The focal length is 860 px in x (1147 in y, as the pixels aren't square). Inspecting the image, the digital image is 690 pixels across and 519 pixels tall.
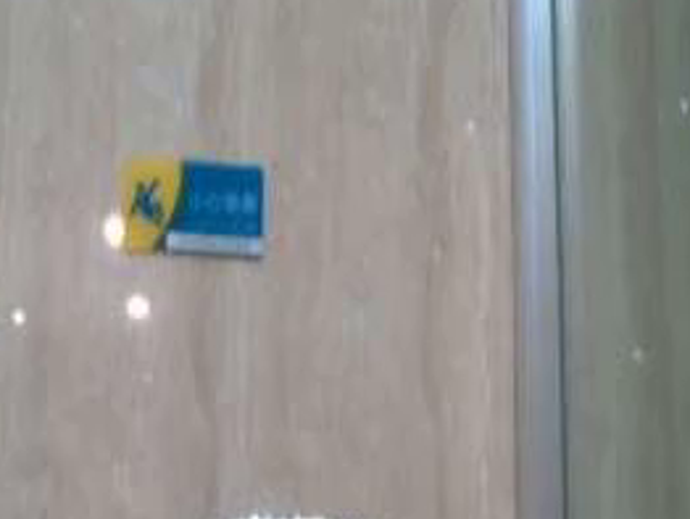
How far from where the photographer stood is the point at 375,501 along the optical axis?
27.49 inches

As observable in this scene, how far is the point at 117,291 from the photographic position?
0.691 metres

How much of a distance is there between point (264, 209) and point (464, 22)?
22.5cm

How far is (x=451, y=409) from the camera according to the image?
0.726m

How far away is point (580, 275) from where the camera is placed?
72.2cm

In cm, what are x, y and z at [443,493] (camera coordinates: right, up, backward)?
(8.1, -14.7, -71.0)

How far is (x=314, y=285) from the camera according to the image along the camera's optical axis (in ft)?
2.372

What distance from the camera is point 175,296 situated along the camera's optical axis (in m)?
0.698

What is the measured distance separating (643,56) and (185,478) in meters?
0.444

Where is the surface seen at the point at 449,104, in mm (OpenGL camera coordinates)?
(89, 99, -778)

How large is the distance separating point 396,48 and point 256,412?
27.1cm

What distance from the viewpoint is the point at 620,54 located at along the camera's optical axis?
728mm

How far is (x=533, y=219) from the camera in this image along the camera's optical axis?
0.749 m

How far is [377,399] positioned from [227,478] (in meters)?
0.134

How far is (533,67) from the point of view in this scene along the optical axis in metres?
0.779

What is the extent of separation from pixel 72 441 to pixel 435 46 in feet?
1.320

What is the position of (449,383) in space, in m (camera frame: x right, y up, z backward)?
(0.086, -0.080, -0.730)

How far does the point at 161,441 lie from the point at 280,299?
5.13 inches
